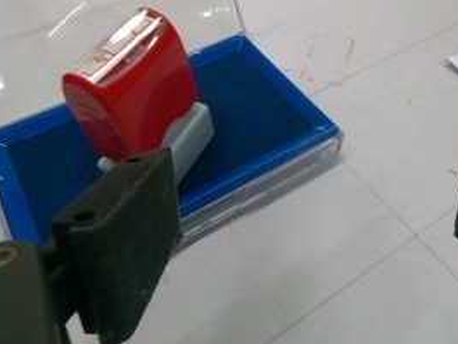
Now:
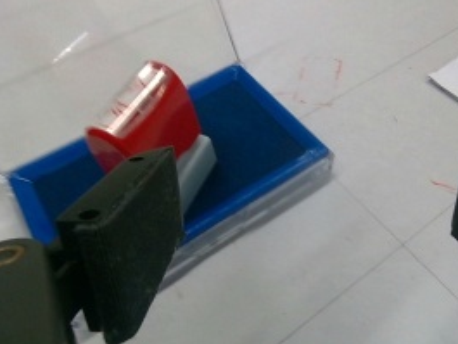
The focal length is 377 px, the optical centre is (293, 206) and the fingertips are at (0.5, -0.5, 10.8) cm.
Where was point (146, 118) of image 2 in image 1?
[135, 68]
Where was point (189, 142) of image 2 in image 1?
[184, 110]
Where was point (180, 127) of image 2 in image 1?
[175, 90]
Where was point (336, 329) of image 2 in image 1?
[339, 325]
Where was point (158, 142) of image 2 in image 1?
[148, 102]
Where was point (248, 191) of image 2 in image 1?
[246, 168]
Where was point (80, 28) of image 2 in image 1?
out of view
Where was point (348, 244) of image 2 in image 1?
[355, 232]
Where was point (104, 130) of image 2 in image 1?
[84, 78]
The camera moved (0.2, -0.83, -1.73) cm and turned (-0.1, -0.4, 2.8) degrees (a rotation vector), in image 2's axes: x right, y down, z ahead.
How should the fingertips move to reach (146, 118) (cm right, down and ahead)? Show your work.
In image 1: (135, 68)
Lens distortion: small
Corrected for the turn = (135, 68) rotated by (0.1, 0.4, -2.8) degrees = (131, 75)
Parallax in y = 75 − 118 = -43 px
Pixels from centre = 75 − 206 = -131 px
Depth = (focal length × move down − pixels from centre × move ahead) / parallax = (377 × (-0.83) − (-131) × (-1.73)) / (-43) = (-312.91 − 226.63) / (-43) = -539.54 / (-43) = 12.5 cm
Right of the camera = (x − centre x) × depth / focal length = (146 − 293) × 12.5 / 377 = -4.9 cm
Down from the camera = (y − centre y) × depth / focal length = (118 − 206) × 12.5 / 377 = -2.9 cm
From the fingertips = (right, down, depth) − fingertips = (-4.9, -2.9, 12.5) − (0.5, -0.5, 10.8) = (-5.4, -2.4, 1.7) cm
Between the fingers? no
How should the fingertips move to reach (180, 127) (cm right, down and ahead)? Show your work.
In image 1: (175, 90)
Lens distortion: small
Corrected for the turn = (175, 90) rotated by (0.1, 0.4, -2.8) degrees = (172, 95)
Parallax in y = 95 − 127 = -32 px
Pixels from centre = 95 − 206 = -111 px
Depth = (focal length × move down − pixels from centre × move ahead) / parallax = (377 × (-0.83) − (-111) × (-1.73)) / (-32) = (-312.91 − 192.03) / (-32) = -504.94 / (-32) = 15.8 cm
Right of the camera = (x − centre x) × depth / focal length = (180 − 293) × 15.8 / 377 = -4.7 cm
Down from the camera = (y − centre y) × depth / focal length = (127 − 206) × 15.8 / 377 = -3.3 cm
From the fingertips = (right, down, depth) − fingertips = (-4.7, -3.3, 15.8) − (0.5, -0.5, 10.8) = (-5.2, -2.8, 5.0) cm
Between the fingers? no
